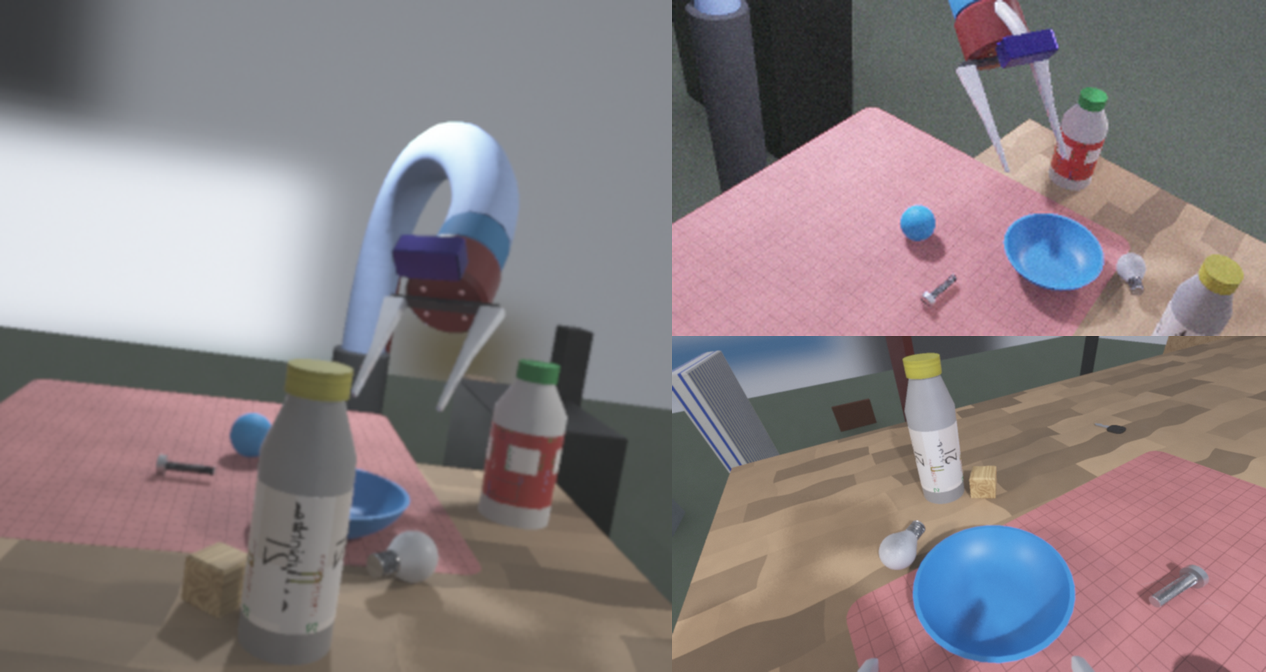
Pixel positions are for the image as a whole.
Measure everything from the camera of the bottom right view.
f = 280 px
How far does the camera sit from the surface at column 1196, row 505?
25.6 cm or so.
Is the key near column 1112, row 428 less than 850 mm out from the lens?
Yes
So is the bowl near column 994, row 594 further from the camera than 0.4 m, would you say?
No
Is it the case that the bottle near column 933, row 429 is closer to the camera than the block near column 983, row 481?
Yes
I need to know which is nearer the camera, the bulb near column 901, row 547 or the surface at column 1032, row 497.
The bulb near column 901, row 547 is closer to the camera.
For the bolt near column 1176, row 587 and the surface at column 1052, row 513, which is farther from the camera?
Looks like the surface at column 1052, row 513.
